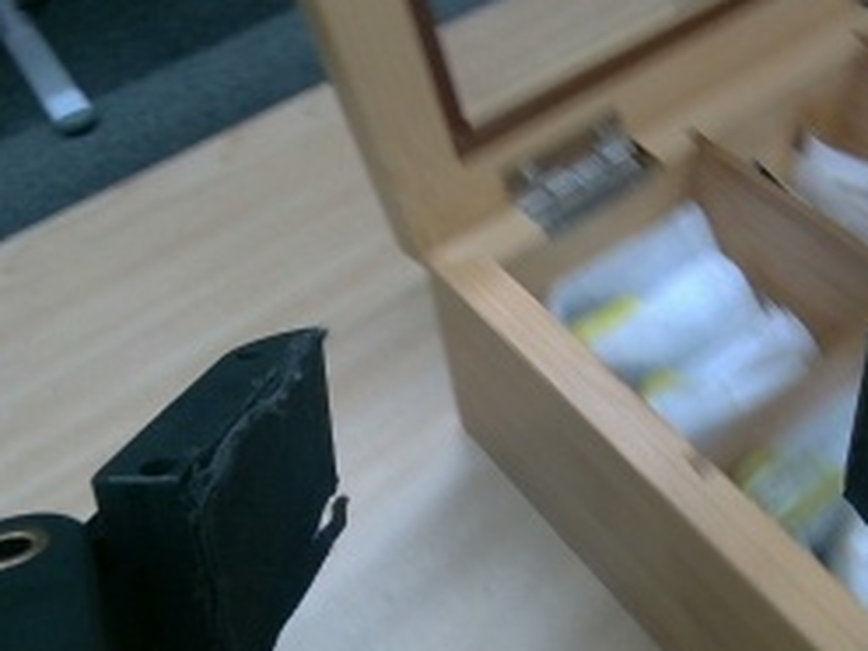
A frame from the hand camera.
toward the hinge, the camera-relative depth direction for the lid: closer
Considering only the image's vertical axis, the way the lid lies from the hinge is up.
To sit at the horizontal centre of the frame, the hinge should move left.
